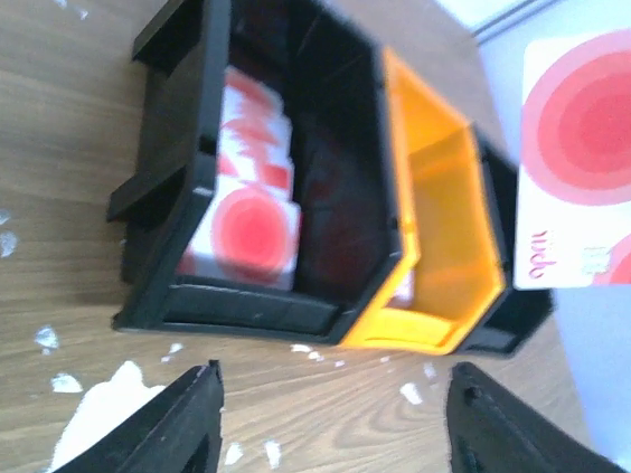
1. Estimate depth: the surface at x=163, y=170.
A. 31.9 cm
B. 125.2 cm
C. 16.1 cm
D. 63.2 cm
C. 16.1 cm
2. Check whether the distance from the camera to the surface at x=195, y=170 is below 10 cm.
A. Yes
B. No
B. No
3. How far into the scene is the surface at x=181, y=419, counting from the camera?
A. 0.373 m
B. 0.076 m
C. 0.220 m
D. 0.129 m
B. 0.076 m
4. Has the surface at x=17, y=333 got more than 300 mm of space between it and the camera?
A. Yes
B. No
B. No
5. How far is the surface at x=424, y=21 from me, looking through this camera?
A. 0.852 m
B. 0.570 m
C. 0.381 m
B. 0.570 m
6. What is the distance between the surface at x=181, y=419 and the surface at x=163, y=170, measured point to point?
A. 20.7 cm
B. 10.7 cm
B. 10.7 cm
